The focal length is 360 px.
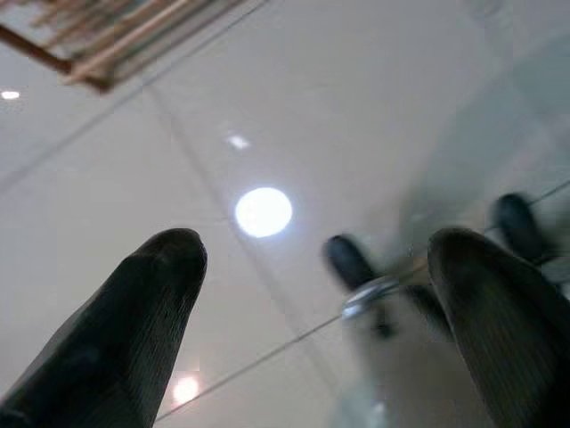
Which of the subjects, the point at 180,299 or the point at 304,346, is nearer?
the point at 180,299

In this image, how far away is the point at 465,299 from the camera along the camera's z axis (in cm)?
8.2

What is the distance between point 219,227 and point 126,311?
644 mm

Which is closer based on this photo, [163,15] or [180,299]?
[180,299]

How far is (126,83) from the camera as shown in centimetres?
71.0

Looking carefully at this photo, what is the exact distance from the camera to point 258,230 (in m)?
0.69

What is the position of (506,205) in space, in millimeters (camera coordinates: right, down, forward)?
(387, -16, 638)

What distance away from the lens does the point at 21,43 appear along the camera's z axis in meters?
0.52

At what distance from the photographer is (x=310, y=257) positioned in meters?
0.68

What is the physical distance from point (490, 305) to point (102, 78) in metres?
0.81

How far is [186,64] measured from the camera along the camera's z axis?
0.69 meters

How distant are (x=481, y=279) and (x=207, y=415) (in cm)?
77.7

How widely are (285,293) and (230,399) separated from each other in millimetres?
242

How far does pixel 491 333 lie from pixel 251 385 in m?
0.71

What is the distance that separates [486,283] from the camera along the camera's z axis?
0.07 m

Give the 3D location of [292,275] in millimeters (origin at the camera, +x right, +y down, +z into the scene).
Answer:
(8, 113, 680)

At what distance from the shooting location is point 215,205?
2.291 feet

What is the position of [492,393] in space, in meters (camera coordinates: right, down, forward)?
(0.042, 0.036, 0.073)

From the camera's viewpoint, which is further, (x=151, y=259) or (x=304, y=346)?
(x=304, y=346)

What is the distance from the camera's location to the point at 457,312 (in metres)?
0.09

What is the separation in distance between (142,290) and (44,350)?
0.057 feet
